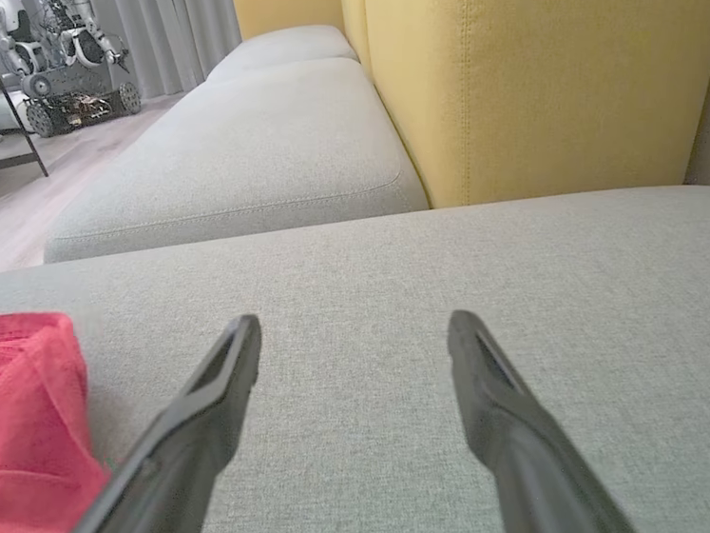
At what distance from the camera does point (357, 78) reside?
1.233 meters

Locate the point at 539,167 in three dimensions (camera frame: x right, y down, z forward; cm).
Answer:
(22.1, -11.9, 57.0)

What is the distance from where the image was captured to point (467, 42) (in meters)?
0.516

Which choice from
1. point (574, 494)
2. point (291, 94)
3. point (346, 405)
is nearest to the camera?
point (574, 494)

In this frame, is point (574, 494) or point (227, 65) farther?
point (227, 65)

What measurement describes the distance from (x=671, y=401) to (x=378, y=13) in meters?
1.081

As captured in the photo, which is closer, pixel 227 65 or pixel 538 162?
pixel 538 162

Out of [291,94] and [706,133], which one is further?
[291,94]

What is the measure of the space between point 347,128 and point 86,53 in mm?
3063

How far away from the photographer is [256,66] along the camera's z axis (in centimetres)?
160.1

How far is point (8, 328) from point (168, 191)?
0.423 meters

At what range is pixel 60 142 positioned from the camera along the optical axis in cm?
279.3

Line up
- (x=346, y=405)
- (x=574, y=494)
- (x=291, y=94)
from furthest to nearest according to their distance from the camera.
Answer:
(x=291, y=94), (x=346, y=405), (x=574, y=494)

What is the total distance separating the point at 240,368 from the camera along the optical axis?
0.093 meters

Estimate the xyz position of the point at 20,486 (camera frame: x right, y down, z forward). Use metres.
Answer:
(-0.143, 0.094, 0.189)

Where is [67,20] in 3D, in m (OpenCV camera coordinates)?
(-1.858, -1.586, 3.009)

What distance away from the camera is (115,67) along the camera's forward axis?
124.46 inches

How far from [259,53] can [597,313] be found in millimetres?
1930

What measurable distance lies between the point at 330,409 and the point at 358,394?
1.8 cm

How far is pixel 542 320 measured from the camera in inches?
11.44

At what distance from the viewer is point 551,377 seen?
25.2 centimetres

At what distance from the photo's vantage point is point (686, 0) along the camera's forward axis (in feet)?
1.596

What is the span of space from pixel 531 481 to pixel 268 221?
59.0 centimetres
